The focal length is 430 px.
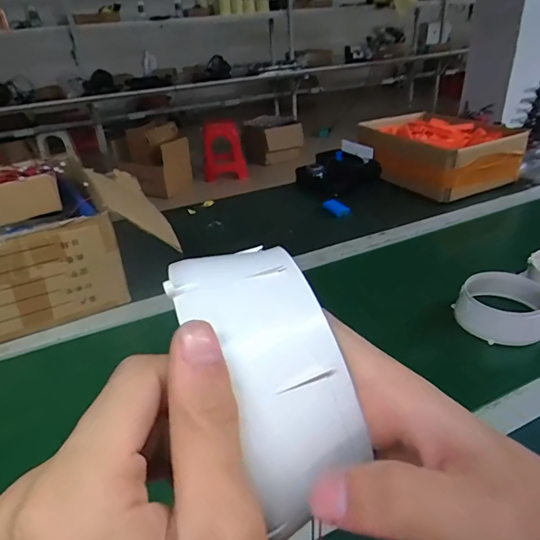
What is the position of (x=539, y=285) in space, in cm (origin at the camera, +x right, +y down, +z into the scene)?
(39.9, 2.3, 63.0)

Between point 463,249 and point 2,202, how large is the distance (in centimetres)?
123.5

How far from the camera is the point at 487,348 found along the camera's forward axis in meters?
0.618

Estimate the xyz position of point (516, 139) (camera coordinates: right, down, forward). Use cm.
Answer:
(54.0, -28.5, 93.3)

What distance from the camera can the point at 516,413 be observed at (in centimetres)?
50.5

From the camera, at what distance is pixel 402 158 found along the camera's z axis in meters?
1.062

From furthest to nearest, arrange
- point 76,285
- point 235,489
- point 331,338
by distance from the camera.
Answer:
point 76,285
point 331,338
point 235,489

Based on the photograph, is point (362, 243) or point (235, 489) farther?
point (362, 243)

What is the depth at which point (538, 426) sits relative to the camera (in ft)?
1.566

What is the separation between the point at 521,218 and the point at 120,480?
128.0 cm

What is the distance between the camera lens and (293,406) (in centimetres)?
14.4

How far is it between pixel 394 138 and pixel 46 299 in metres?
0.849

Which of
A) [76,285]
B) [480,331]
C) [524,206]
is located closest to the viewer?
[480,331]

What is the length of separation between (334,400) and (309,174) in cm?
105.4

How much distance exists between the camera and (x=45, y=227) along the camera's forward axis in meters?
0.613

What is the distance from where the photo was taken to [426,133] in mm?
1105

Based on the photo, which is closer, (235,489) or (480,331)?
(235,489)

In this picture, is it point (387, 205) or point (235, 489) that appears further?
point (387, 205)

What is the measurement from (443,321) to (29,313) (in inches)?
24.93

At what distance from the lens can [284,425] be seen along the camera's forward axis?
143 millimetres

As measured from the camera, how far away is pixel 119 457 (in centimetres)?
10.7

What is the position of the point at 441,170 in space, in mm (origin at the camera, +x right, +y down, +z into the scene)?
(391, -228, 973)

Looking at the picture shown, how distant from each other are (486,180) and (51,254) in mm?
979
